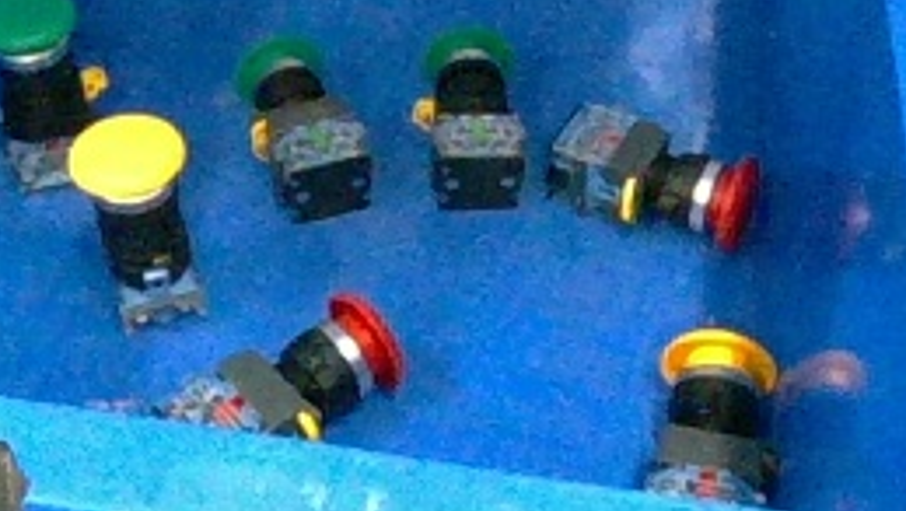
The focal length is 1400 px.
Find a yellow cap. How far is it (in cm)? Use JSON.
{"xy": [127, 162], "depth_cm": 47.8}
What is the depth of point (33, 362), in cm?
48.6
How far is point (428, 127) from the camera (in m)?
0.60
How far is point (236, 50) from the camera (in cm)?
64.2
